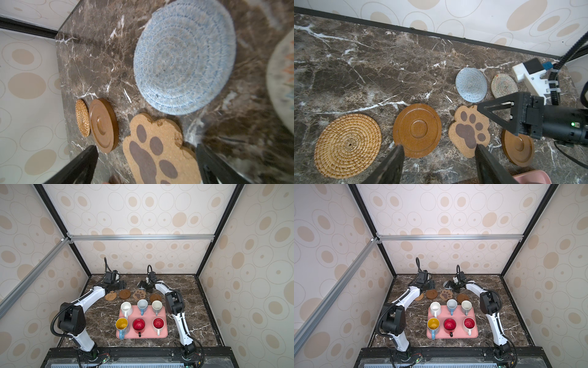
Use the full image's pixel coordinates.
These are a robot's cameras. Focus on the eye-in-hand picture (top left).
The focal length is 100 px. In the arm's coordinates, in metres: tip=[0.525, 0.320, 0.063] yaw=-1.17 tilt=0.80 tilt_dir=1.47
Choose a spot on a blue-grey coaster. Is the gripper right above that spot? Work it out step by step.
Blue-grey coaster: pixel (184, 59)
Where the gripper would land: (165, 134)
Gap right in the image ≈ 0.019 m
Gap up in the image ≈ 0.078 m
Image right, in the arm's axes = (cos(yaw), sin(yaw)) = (cos(-1.17), sin(-1.17)) = (0.390, -0.921)
Image up, in the arm's axes = (-sin(yaw), cos(yaw)) = (0.921, 0.390)
Move = gap right · image right + gap up · image up = 0.019 · (0.390, -0.921) + 0.078 · (0.921, 0.390) = (0.079, 0.013) m
New position = tip + move = (0.525, 0.320) + (0.079, 0.013) = (0.604, 0.333) m
Length of the move = √(0.079² + 0.013²) = 0.080 m
Lined up (within 0.02 m)? 0.080 ≥ 0.02, so no
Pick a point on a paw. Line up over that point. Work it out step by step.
Paw: pixel (155, 151)
Where the gripper would land: (165, 134)
Gap right in the image ≈ -0.014 m
Gap up in the image ≈ -0.026 m
Image right, in the arm's axes = (cos(yaw), sin(yaw)) = (cos(-1.17), sin(-1.17)) = (0.390, -0.921)
Image up, in the arm's axes = (-sin(yaw), cos(yaw)) = (0.921, 0.390)
Move = gap right · image right + gap up · image up = -0.014 · (0.390, -0.921) + (-0.026) · (0.921, 0.390) = (-0.029, 0.003) m
New position = tip + move = (0.525, 0.320) + (-0.029, 0.003) = (0.496, 0.323) m
Length of the move = √((-0.029)² + 0.003²) = 0.029 m
Already lined up (within 0.02 m)? 0.029 ≥ 0.02, so no
